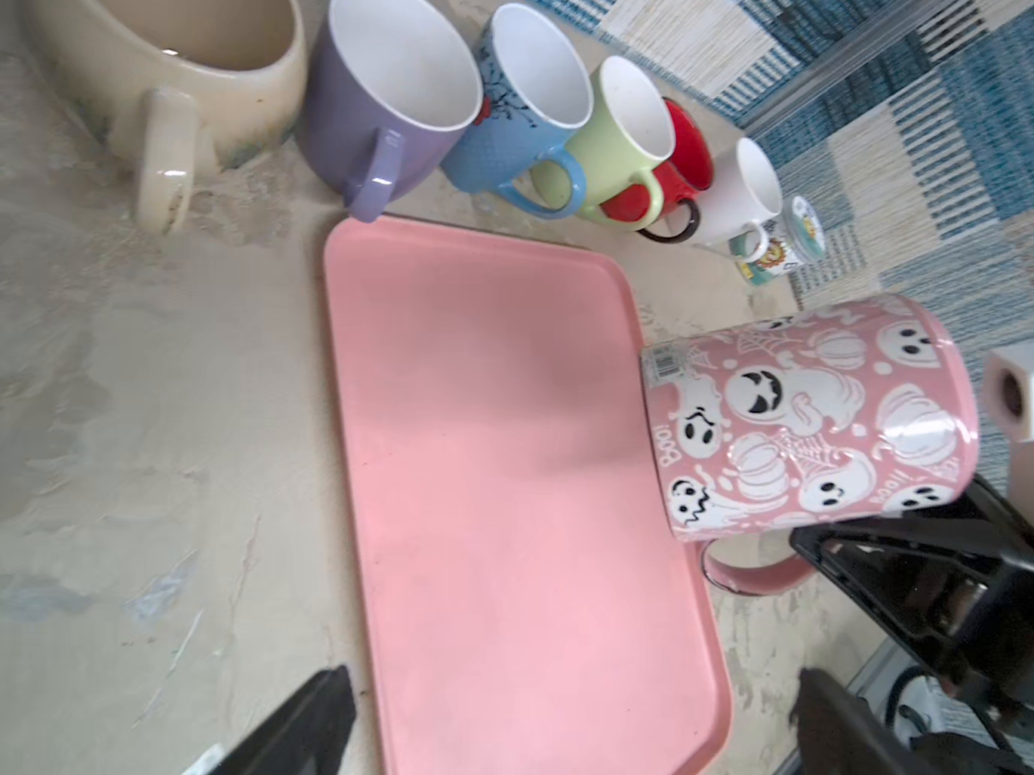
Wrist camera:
range the purple mug near (403,45) to the tray near (554,696) (inches): 15
viewer distance to the tray (inches): 12
the pink mug near (810,416) estimated length (inches): 5
the beige mug near (172,86) distance from the pink mug near (810,416) (inches): 11
the pink mug near (810,416) depth from viewpoint (inches): 8
distance camera to the purple mug near (403,45) (inches): 12
